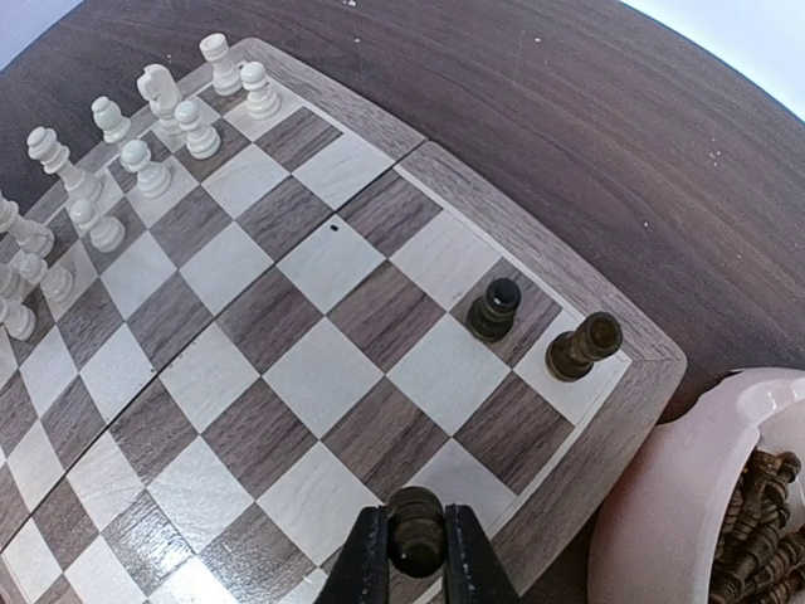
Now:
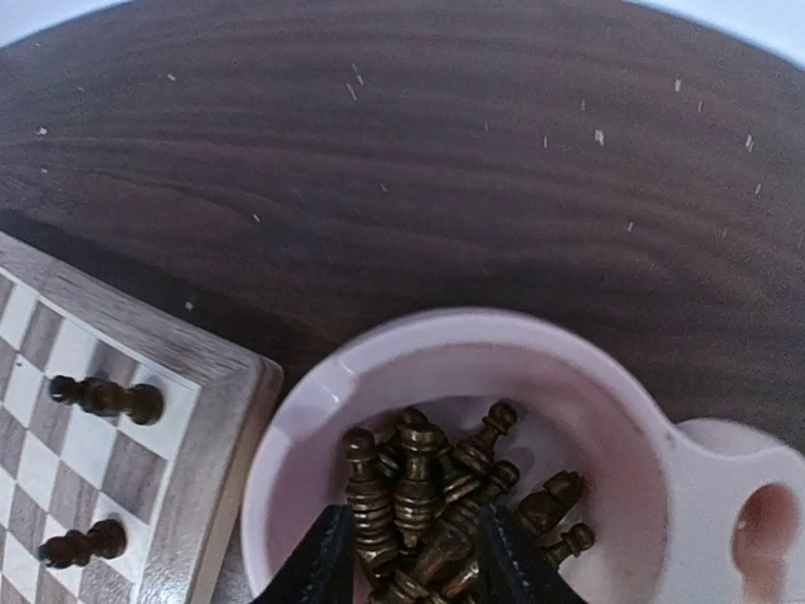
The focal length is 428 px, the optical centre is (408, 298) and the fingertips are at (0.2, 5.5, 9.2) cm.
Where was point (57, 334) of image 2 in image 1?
[425, 223]
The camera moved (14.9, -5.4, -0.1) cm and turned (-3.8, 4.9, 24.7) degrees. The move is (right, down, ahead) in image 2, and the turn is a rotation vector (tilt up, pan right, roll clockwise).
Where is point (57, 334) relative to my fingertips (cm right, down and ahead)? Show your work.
Match in image 1: (425, 223)
Lens distortion: too large to triangulate
Estimated depth ≈ 15.9 cm
Right of the camera ≈ -17.2 cm
Down from the camera ≈ 1.7 cm
From the fingertips = (right, down, depth) - fingertips = (-17.2, 1.7, 15.9) - (0.2, 5.5, 9.2) = (-17.4, -3.8, 6.7) cm
Would the fingertips close on that exact spot? no
